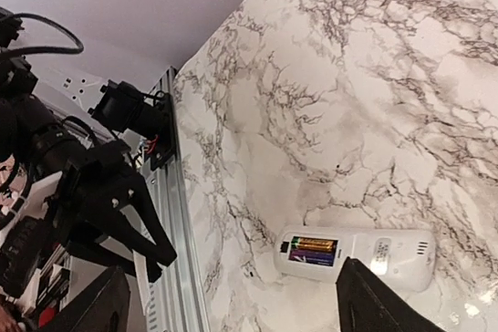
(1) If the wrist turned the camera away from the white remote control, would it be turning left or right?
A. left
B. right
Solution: A. left
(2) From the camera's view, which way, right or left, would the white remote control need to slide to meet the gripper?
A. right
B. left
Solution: B. left
